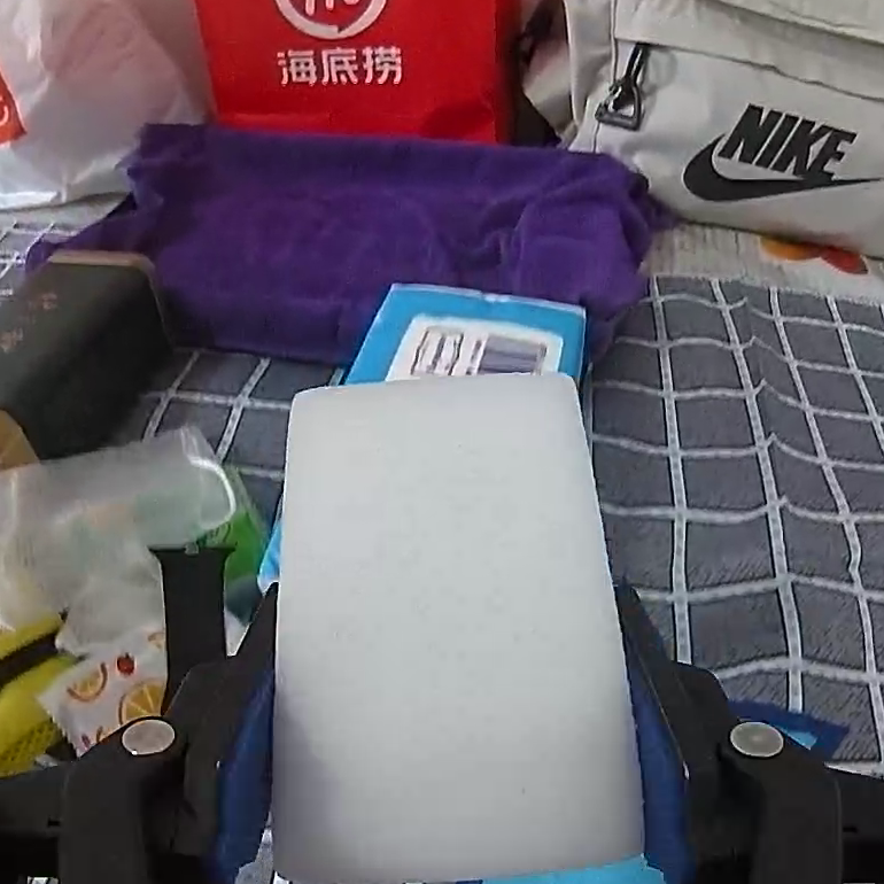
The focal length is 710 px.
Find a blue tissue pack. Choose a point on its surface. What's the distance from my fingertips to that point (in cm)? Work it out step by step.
Where the fingertips would meet: at (459, 617), depth ≈ 12.9 cm
Blue tissue pack: at (474, 342), depth ≈ 28.4 cm
Forward = object depth - fingertip depth = 28.4 - 12.9 = 15.5 cm
Right of the fingertips ≈ 0.8 cm
Down from the fingertips ≈ -6.9 cm
Straight-line distance = √(forward² + right² + down²) = √(15.5² + 0.8² + (-6.9)²) = 17.0 cm
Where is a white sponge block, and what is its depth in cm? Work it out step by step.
Pixel: (451, 629)
Edges: (277, 636), (618, 622)
Size in the image = √((618 - 277)² + (636 - 622)²) = 341 px
Real size ≈ 5.0 cm
Depth = focal length × real size / size in the image = 710 × 5.0 / 341 = 10.4 cm
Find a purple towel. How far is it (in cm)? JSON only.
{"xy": [371, 227], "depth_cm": 45.2}
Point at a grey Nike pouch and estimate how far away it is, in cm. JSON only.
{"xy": [773, 124], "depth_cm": 40.5}
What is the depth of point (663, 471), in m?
0.311
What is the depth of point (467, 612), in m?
0.099
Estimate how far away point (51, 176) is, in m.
0.475
